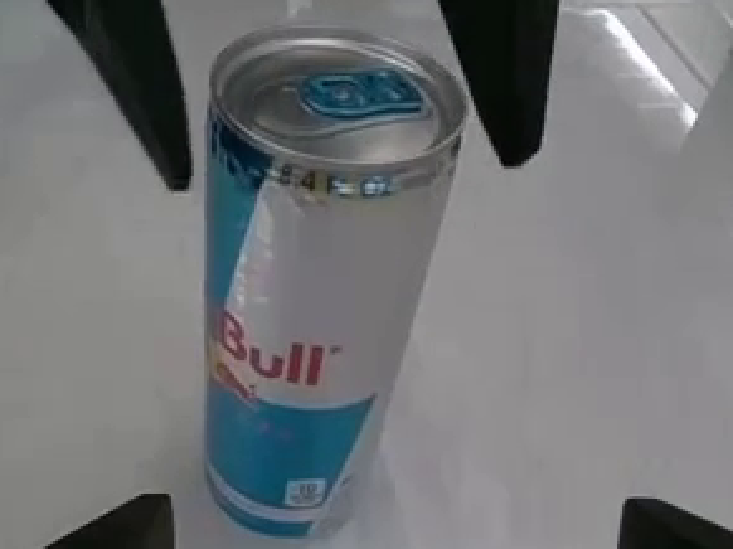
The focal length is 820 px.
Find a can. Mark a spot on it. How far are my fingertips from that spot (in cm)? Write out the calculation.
Where the fingertips would meet: at (402, 531), depth ≈ 10.9 cm
Can: at (333, 107), depth ≈ 15.3 cm
Ahead = object depth − fingertip depth = 15.3 − 10.9 = 4.4 cm
Right of the fingertips ≈ -0.9 cm
Down from the fingertips ≈ -7.2 cm
Distance = √(ahead² + right² + down²) = √(4.4² + (-0.9)² + (-7.2)²) = 8.5 cm
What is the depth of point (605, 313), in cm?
34.5
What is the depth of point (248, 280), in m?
0.171
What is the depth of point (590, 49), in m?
0.502
